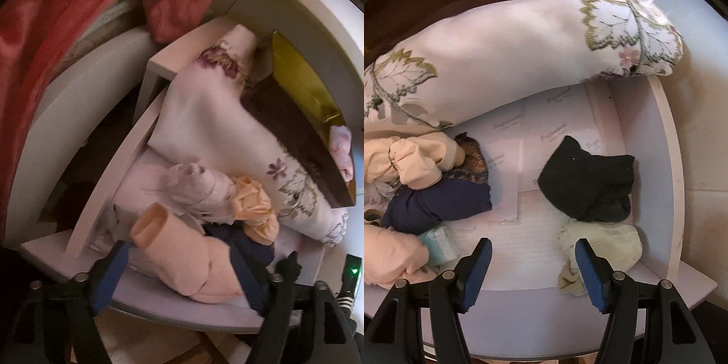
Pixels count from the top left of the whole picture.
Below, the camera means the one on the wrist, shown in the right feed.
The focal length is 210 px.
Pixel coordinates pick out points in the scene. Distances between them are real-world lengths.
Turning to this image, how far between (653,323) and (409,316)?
8.3 cm

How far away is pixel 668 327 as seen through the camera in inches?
1.64

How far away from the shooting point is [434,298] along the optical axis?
0.050 m

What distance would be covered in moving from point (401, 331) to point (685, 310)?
0.312ft

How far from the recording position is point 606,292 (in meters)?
0.062

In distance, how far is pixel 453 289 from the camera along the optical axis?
0.197ft

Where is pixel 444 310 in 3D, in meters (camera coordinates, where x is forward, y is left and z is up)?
(0.047, 0.031, -0.039)

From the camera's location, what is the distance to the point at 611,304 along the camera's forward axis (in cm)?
5.8

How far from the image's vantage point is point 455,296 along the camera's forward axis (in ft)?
0.187

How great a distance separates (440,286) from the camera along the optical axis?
0.186ft

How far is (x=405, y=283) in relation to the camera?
0.056 m

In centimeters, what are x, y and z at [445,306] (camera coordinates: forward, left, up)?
(4.8, 3.1, -3.9)
